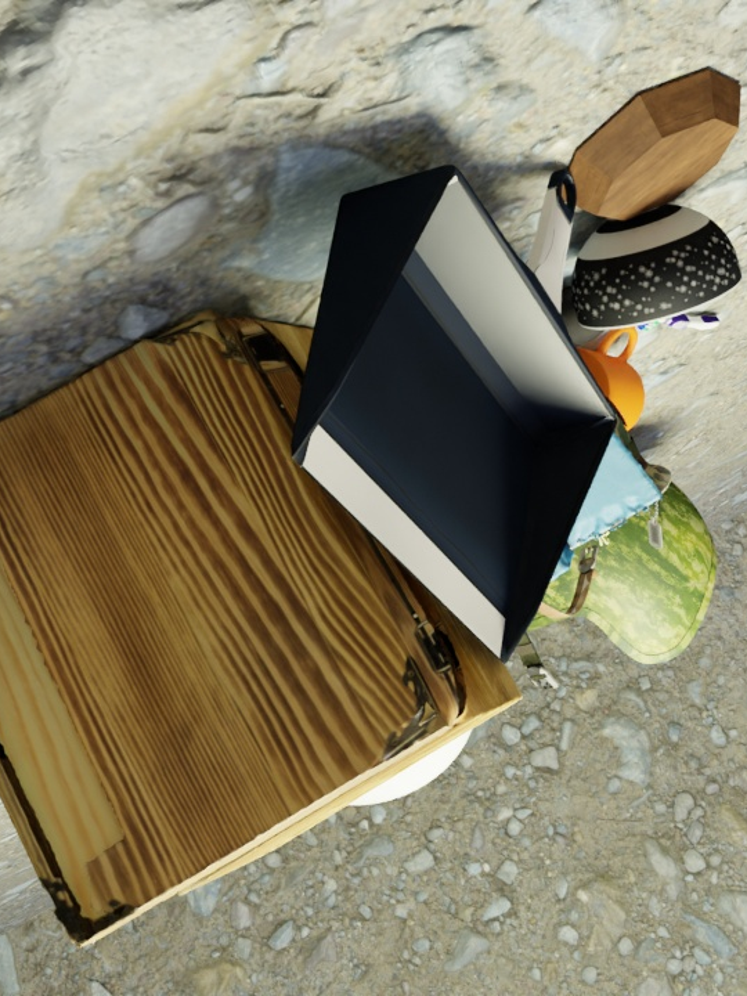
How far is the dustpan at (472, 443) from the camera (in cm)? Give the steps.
Edges: (438, 168), (503, 658)
Actual size across the view ≈ 28.5 cm
Size in the image = √((503 - 438)² + (658 - 168)²) = 494 px
Focal length ≈ 1270 px
Depth = focal length × actual size / size in the image = 1270 × 28.5 / 494 = 73.3 cm
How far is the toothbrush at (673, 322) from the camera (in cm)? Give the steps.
Edges: (636, 325), (718, 324)
Actual size across the view ≈ 7.8 cm
Size in the image = √((718 - 636)² + (325 - 324)²) = 82 px
Depth = focal length × actual size / size in the image = 1270 × 7.8 / 82 = 120.8 cm
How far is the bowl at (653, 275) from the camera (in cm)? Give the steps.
Edges: (565, 298), (734, 249)
Actual size across the view ≈ 12.4 cm
Size in the image = √((734 - 565)² + (298 - 249)²) = 176 px
Depth = focal length × actual size / size in the image = 1270 × 12.4 / 176 = 89.5 cm
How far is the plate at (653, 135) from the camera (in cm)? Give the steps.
Edges: (582, 210), (735, 78)
Actual size across the view ≈ 12.9 cm
Size in the image = √((735 - 582)² + (210 - 78)²) = 202 px
Depth = focal length × actual size / size in the image = 1270 × 12.9 / 202 = 81.1 cm
